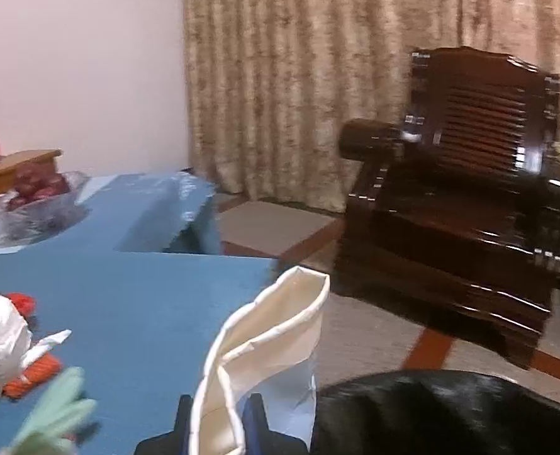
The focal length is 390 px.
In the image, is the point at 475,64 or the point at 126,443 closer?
the point at 126,443

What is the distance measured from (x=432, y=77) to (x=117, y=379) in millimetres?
1735

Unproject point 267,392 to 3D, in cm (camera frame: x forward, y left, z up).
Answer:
(12.0, 0.3, -5.4)

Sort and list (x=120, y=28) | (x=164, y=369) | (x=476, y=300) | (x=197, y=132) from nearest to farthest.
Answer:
(x=164, y=369), (x=476, y=300), (x=120, y=28), (x=197, y=132)

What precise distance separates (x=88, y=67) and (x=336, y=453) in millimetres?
2250

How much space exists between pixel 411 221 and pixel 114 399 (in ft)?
3.500

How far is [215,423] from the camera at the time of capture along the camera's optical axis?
9.7cm

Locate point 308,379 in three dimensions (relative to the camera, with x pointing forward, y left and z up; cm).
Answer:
(13.2, -1.1, -5.4)

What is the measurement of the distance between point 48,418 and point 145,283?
0.880 ft

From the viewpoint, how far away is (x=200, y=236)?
1.144m

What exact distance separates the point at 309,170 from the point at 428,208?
109.1cm

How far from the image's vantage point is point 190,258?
1.780ft

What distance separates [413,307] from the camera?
1.347 metres

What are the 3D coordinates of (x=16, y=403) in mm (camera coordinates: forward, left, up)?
(284, 255, -163)

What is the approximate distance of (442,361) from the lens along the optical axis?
1.072m

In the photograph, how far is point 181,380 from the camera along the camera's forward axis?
335mm

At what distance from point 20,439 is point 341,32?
219.4cm

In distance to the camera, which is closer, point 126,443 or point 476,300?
point 126,443

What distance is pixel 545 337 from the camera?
1.175m

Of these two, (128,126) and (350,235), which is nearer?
(350,235)

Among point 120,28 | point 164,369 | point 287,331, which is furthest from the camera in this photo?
point 120,28

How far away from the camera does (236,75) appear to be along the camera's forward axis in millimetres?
2337

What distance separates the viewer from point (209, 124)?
256.8 centimetres
